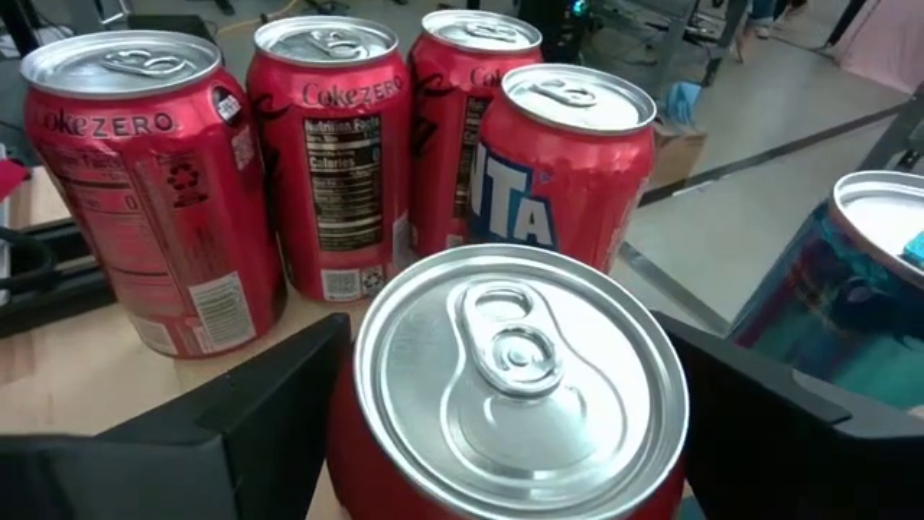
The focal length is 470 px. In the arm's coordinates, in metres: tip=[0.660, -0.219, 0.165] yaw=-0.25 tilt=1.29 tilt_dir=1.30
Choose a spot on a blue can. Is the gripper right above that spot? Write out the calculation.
Blue can: pixel (866, 275)
Going straight down, the gripper lands at: (503, 336)
Gap right in the image ≈ 0.068 m
Gap up in the image ≈ -0.005 m (as if seen from straight overhead; perspective puts the point's pixel above the landing spot)
Image right, in the arm's axes = (cos(yaw), sin(yaw)) = (cos(-0.25), sin(-0.25)) = (0.969, -0.247)
Image up, in the arm's axes = (-sin(yaw), cos(yaw)) = (0.247, 0.969)
Move = gap right × image right + gap up × image up = 0.068 × (0.969, -0.247) + (-0.005) × (0.247, 0.969) = (0.065, -0.022) m
New position = tip + move = (0.660, -0.219) + (0.065, -0.022) = (0.725, -0.241) m
Distance to move = √(0.065² + (-0.022)²) = 0.069 m
Lined up (within 0.02 m)? 0.069 ≥ 0.02, so no
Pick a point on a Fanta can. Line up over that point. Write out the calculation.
Fanta can: pixel (568, 172)
Going straight down, the gripper lands at: (503, 336)
Gap right in the image ≈ 0.023 m
Gap up in the image ≈ 0.060 m
Image right, in the arm's axes = (cos(yaw), sin(yaw)) = (cos(-0.25), sin(-0.25)) = (0.969, -0.247)
Image up, in the arm's axes = (-sin(yaw), cos(yaw)) = (0.247, 0.969)
Move = gap right × image right + gap up × image up = 0.023 × (0.969, -0.247) + 0.060 × (0.247, 0.969) = (0.037, 0.052) m
New position = tip + move = (0.660, -0.219) + (0.037, 0.052) = (0.697, -0.167) m
Distance to move = √(0.037² + 0.052²) = 0.064 m
Already lined up (within 0.02 m)? 0.064 ≥ 0.02, so no
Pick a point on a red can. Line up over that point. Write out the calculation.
Red can: pixel (521, 379)
Going straight down, the gripper lands at: (503, 336)
Gap right in the image ≈ -0.003 m
Gap up in the image ≈ -0.030 m
Image right, in the arm's axes = (cos(yaw), sin(yaw)) = (cos(-0.25), sin(-0.25)) = (0.969, -0.247)
Image up, in the arm's axes = (-sin(yaw), cos(yaw)) = (0.247, 0.969)
Move = gap right × image right + gap up × image up = -0.003 × (0.969, -0.247) + (-0.030) × (0.247, 0.969) = (-0.010, -0.028) m
New position = tip + move = (0.660, -0.219) + (-0.010, -0.028) = (0.650, -0.247) m
Distance to move = √((-0.010)² + (-0.028)²) = 0.030 m
Already lined up (within 0.02 m)? 0.030 ≥ 0.02, so no
